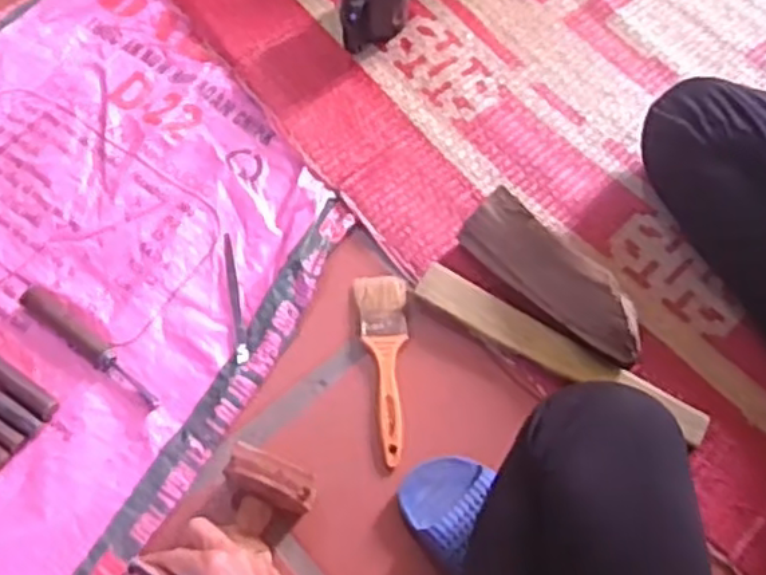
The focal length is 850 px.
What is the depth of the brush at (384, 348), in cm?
79.6
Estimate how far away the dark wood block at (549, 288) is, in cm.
78.9
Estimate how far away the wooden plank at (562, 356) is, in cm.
78.5
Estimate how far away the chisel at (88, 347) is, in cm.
79.0
